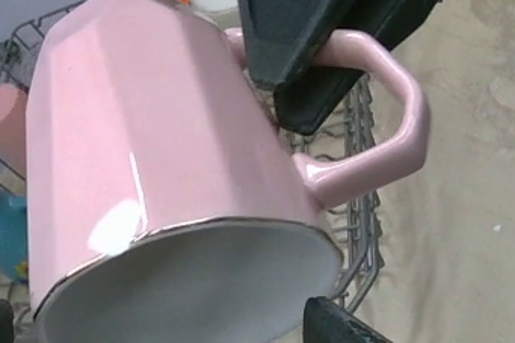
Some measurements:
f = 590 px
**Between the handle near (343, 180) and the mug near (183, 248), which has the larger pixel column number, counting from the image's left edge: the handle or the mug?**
the handle

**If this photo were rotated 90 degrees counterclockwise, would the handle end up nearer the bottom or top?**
top

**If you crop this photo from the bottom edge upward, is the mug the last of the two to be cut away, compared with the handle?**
no

